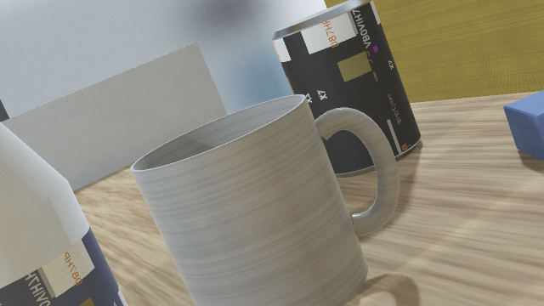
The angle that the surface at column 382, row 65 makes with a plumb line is 0°.
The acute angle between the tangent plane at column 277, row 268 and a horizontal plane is 89°.
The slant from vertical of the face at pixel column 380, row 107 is 0°.
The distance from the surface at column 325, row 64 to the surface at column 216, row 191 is 19 cm.
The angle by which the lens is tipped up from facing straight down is 79°.
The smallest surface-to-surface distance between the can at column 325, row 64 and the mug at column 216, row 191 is 11 cm.
